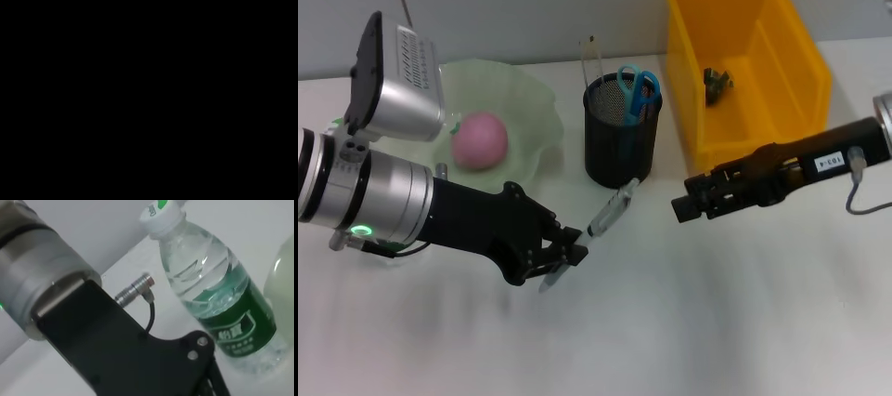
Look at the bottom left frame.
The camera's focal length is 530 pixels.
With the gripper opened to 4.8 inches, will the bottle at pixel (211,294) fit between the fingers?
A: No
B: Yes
B: Yes
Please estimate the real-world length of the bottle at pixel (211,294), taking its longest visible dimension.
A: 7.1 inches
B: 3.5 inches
A: 7.1 inches
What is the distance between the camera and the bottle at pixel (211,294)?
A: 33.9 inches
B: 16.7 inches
B: 16.7 inches
